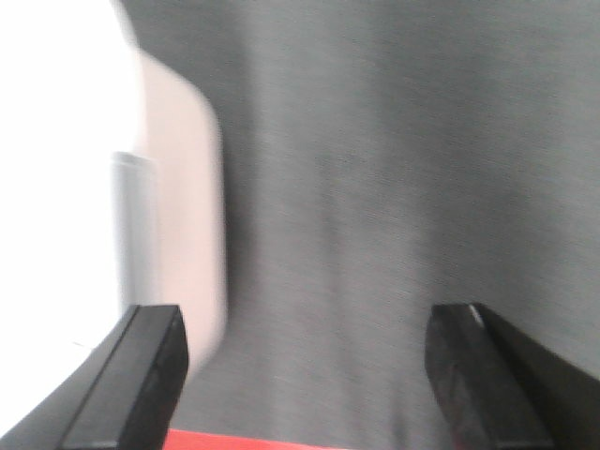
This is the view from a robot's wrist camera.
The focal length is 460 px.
- viewer distance to the surface at 403,84: 29.5 centimetres.
- camera range to the surface at 392,109: 30.0 centimetres.
- line length the surface at 423,181 to the surface at 323,275: 9.2 centimetres.
- the surface at 323,275 depth (from camera): 32.2 centimetres.
- depth at the surface at 423,181: 30.5 centimetres.
